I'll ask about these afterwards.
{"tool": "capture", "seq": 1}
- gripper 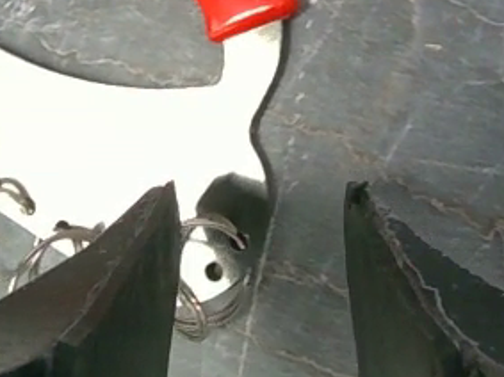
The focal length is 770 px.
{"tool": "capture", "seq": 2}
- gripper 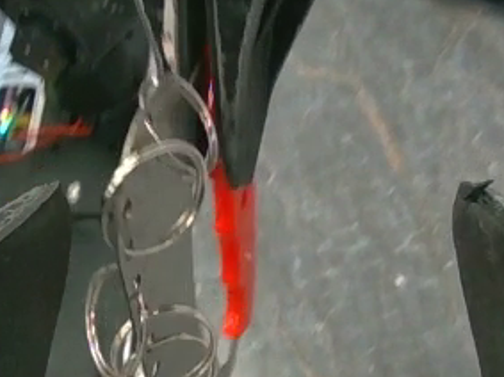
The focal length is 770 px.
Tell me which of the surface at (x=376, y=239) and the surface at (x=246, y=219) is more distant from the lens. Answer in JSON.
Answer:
{"answer": "surface at (x=376, y=239)"}
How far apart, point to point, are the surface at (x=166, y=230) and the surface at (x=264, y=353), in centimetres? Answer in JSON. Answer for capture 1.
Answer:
{"answer_cm": 4.8}
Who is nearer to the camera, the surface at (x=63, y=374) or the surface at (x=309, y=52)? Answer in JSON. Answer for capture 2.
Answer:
{"answer": "surface at (x=63, y=374)"}
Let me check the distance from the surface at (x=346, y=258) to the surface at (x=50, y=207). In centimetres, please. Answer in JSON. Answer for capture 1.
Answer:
{"answer_cm": 6.9}
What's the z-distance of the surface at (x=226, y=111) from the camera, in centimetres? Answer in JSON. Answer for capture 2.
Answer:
{"answer_cm": 18.4}
